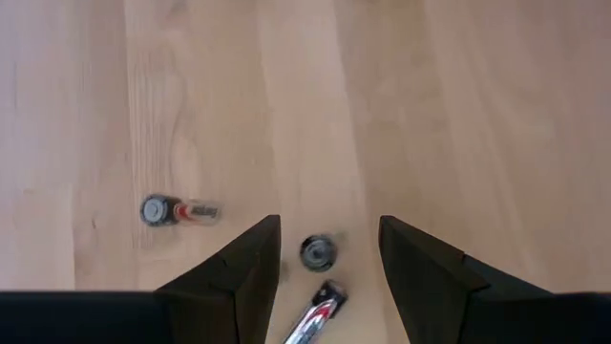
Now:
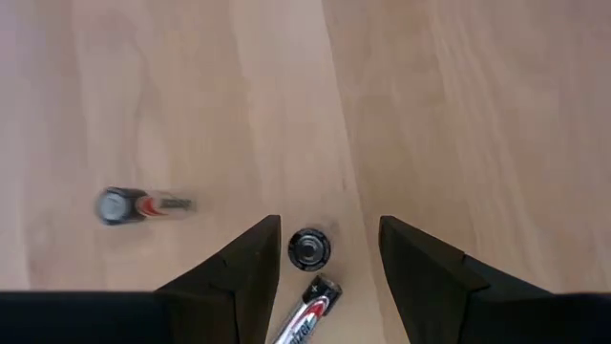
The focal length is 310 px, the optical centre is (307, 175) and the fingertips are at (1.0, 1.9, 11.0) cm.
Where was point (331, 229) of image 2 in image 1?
[339, 236]
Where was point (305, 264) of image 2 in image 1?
[314, 266]
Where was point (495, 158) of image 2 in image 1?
[493, 177]
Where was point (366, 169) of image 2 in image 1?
[372, 183]
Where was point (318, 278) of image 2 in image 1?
[326, 283]
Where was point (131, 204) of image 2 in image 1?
[168, 210]
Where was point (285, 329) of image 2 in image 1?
[295, 329]
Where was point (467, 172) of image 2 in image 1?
[466, 188]
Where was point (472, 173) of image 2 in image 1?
[470, 189]
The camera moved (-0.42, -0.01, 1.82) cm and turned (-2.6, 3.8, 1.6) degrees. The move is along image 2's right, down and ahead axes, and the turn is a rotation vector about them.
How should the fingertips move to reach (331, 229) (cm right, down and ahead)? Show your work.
In image 1: (339, 236)
Lens distortion: small
Corrected for the turn = (339, 236) rotated by (2.6, -3.8, -1.6) degrees = (320, 221)
Shift in x = 320 - 331 = -11 px
Pixels from centre = 320 - 307 = 13 px
Depth = (focal length * move right - pixels from centre * move ahead) / shift = (310 * (-0.42) - 13 * 1.82) / (-11) = (-130.2 - 23.66) / (-11) = -153.86 / (-11) = 14.0 cm
Right of the camera = (x - centre x) * depth / focal length = (331 - 307) * 14.0 / 310 = 1.1 cm
Down from the camera = (y - centre y) * depth / focal length = (229 - 175) * 14.0 / 310 = 2.4 cm
From the fingertips = (right, down, depth) - fingertips = (1.1, 2.4, 14.0) - (1.0, 1.9, 11.0) = (0.1, 0.5, 3.0) cm
Between the fingers? no
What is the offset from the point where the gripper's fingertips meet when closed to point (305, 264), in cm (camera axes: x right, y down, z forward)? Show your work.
In image 1: (314, 266)
Lens distortion: small
Corrected for the turn = (314, 266) rotated by (2.6, -3.8, -1.6) degrees = (296, 251)
Shift in y = 251 - 264 = -13 px
Pixels from centre = 251 - 175 = 76 px
Depth = (focal length * move down - pixels from centre * move ahead) / shift = (310 * (-0.01) - 76 * 1.82) / (-13) = (-3.1 - 138.32) / (-13) = -141.42 / (-13) = 10.9 cm
Right of the camera = (x - centre x) * depth / focal length = (305 - 307) * 10.9 / 310 = -0.1 cm
Down from the camera = (y - centre y) * depth / focal length = (264 - 175) * 10.9 / 310 = 3.1 cm
From the fingertips = (right, down, depth) - fingertips = (-0.1, 3.1, 10.9) - (1.0, 1.9, 11.0) = (-1.1, 1.2, -0.1) cm
Between the fingers? maybe
